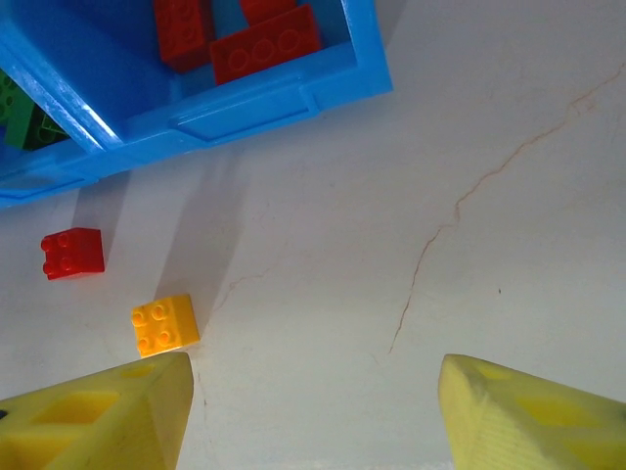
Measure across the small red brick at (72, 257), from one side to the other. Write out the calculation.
Physical size ≈ 3.2 cm
Edge pixels: (69, 229), (75, 275)
Size in the image = √((75 − 69)² + (275 − 229)²) = 46 px
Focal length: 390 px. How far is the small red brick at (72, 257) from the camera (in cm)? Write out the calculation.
Depth = focal length × physical size ÷ size in the image = 390 × 3.2 ÷ 46 = 27.1 cm
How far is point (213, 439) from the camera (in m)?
0.237
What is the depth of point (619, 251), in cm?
18.0
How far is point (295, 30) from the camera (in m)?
0.212
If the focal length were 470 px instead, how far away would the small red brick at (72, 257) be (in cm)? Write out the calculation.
Depth = focal length × physical size ÷ size in the image = 470 × 3.2 ÷ 46 = 32.7 cm
